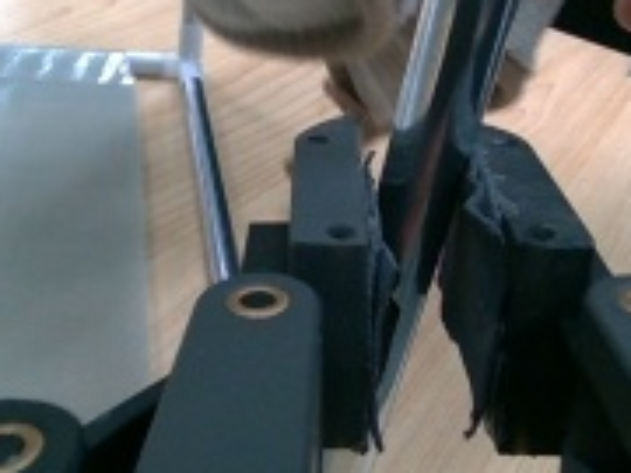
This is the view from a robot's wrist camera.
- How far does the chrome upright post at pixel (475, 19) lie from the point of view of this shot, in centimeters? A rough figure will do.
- around 8 centimeters
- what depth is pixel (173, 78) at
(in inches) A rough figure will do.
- around 14 inches
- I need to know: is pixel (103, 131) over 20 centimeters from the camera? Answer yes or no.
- yes
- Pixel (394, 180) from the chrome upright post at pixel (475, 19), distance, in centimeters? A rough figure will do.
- around 2 centimeters
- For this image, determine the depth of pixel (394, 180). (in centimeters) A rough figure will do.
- around 9 centimeters
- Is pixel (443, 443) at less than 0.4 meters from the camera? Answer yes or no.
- yes
